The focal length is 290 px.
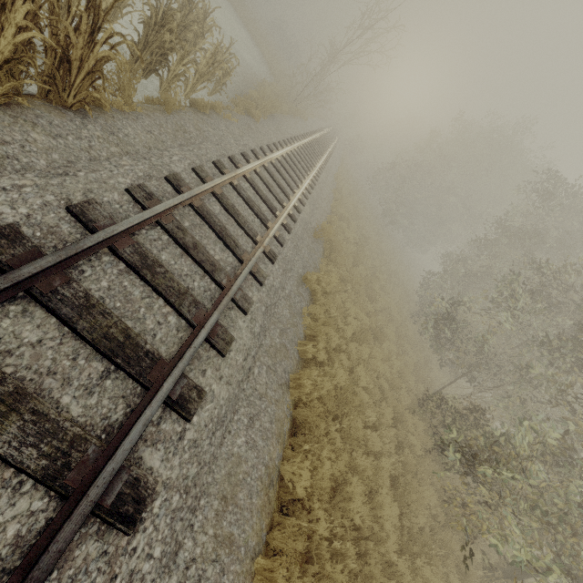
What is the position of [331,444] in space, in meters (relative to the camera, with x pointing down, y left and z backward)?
(3.05, -0.79, -5.79)

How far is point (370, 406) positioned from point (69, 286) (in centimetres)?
739

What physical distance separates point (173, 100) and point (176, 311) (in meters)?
5.43

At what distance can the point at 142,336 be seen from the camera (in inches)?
125

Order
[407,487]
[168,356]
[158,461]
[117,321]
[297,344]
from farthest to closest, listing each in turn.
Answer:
[407,487] > [297,344] > [168,356] > [117,321] > [158,461]

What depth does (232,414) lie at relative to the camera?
3.79 m

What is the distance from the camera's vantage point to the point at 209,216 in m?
5.28

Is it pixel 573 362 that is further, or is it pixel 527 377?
pixel 527 377

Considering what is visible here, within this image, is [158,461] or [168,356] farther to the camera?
[168,356]

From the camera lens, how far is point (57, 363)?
96.5 inches

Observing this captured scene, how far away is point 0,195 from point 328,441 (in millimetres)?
6046

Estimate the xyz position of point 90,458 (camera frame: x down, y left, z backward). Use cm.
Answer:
(130, 156, -226)

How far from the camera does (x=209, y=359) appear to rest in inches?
148

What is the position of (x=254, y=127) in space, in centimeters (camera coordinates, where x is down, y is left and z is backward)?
(-638, 143, -1131)

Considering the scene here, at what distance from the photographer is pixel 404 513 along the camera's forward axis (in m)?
6.48

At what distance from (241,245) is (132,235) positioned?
2222 mm

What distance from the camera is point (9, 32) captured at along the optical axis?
3025 millimetres

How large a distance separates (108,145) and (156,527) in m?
4.95

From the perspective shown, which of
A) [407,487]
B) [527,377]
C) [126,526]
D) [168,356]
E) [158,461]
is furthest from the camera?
[527,377]

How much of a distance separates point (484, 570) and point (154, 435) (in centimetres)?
1060

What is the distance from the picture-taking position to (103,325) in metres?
2.85

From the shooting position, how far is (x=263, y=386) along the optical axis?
452 cm

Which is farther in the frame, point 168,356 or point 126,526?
point 168,356
